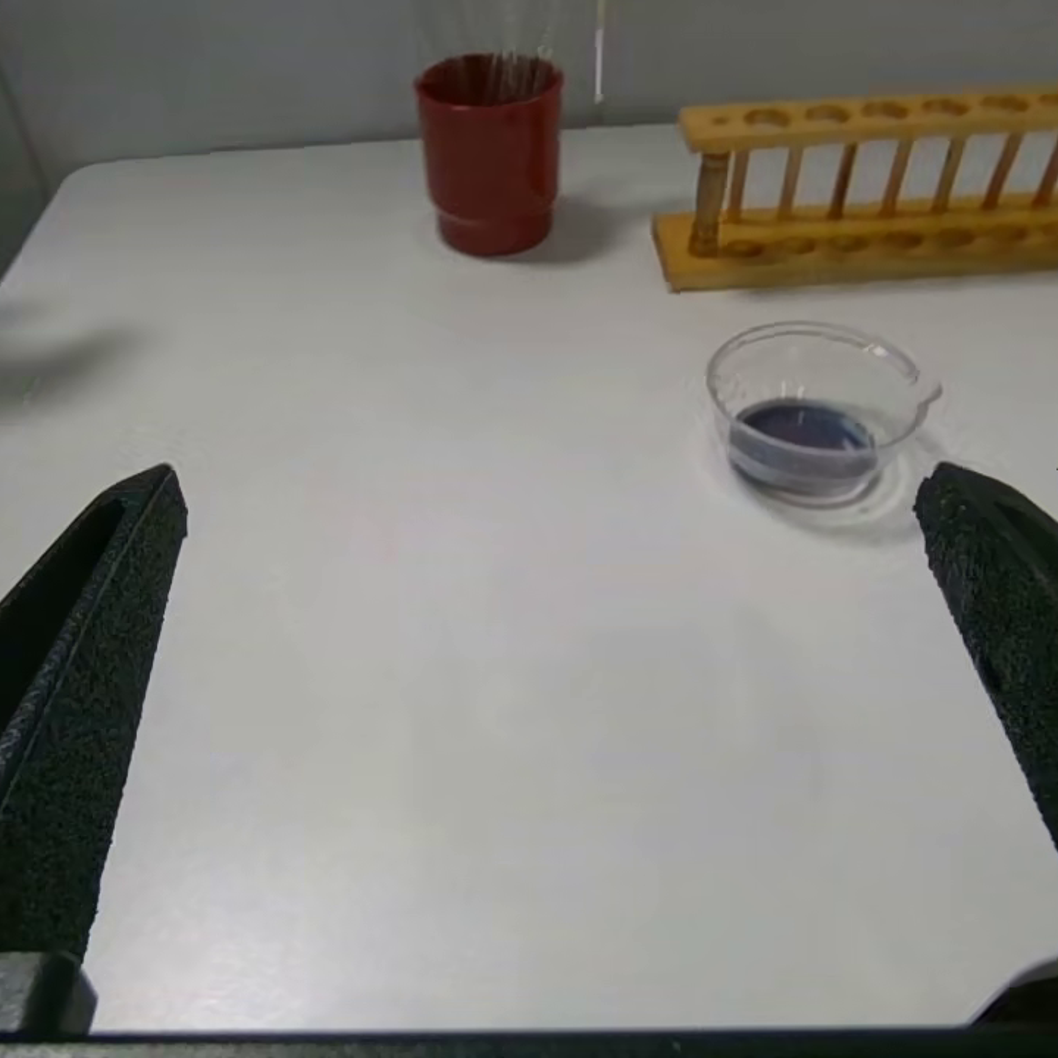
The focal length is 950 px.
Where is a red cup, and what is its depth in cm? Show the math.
Pixel: (515, 122)
Edge pixels: (425, 155), (557, 155)
Size in the image = 557 - 425 = 132 px
Physical size ≈ 7.3 cm
Depth = focal length × physical size / size in the image = 950 × 7.3 / 132 = 52.5 cm
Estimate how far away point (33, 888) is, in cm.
8.0
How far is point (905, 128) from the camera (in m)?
0.448
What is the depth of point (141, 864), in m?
0.300
